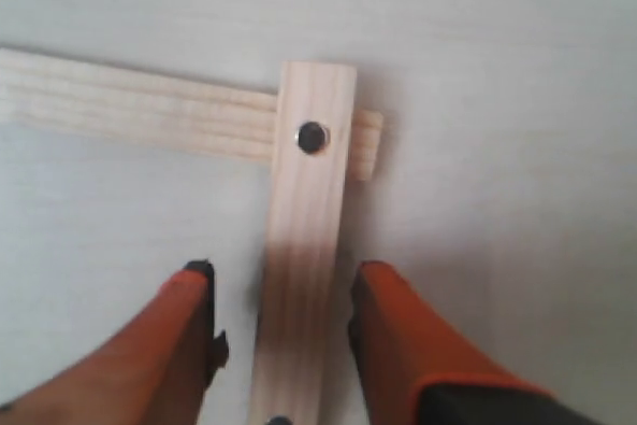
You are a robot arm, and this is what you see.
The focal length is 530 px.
How far is the plain stick at <112, 107> displaced sideways from the gripper fingers? Left: 4.0 cm.
In the direction the fingers point, how far is the holed wooden stick at <309, 236> ahead of the jaws? About 0.7 cm.
In the gripper's frame of reference, is the holed wooden stick at <309, 236> up or down from the jaws' axis, and how much? Up: 1.2 cm.
Which side of the fingers is the holed wooden stick at <309, 236> on, and how far over? Right: 0.5 cm.
